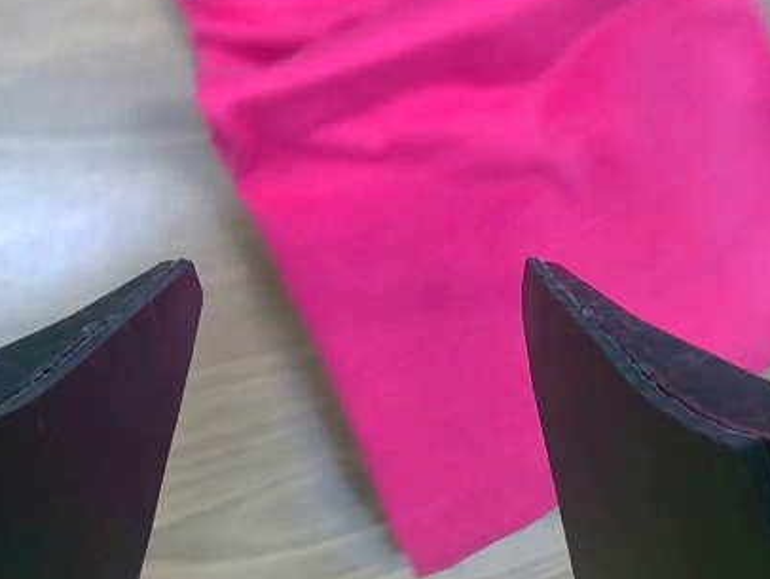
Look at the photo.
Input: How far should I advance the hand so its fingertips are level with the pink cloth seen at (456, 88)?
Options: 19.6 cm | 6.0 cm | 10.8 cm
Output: 10.8 cm
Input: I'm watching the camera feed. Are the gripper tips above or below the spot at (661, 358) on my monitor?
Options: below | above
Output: above
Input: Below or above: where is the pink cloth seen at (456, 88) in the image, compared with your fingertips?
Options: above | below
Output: above
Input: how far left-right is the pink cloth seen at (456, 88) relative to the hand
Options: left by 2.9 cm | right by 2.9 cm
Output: right by 2.9 cm
